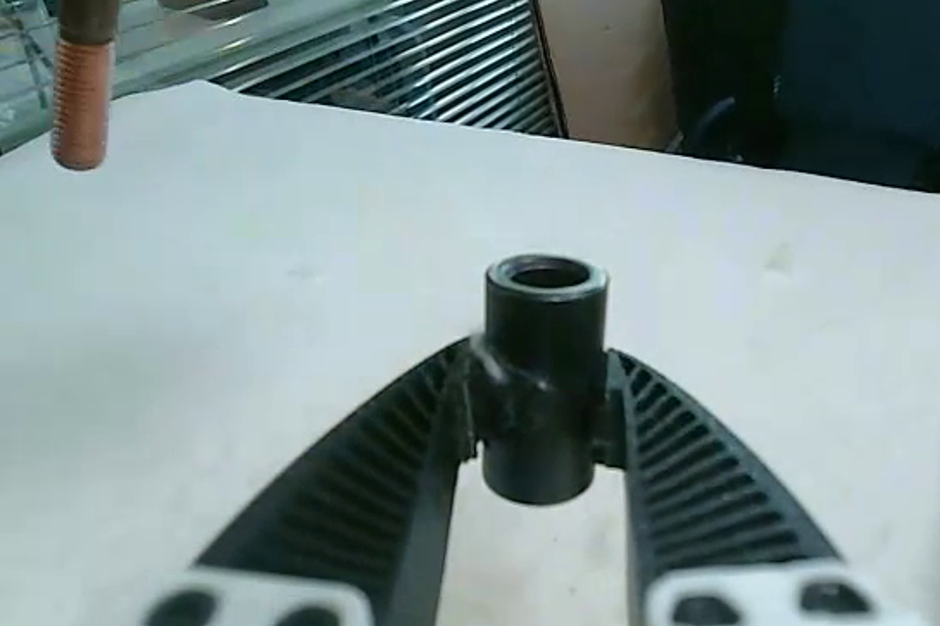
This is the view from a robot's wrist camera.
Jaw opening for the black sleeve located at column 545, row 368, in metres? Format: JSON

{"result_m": 0.022}

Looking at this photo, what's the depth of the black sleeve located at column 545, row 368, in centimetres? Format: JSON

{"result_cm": 12.3}

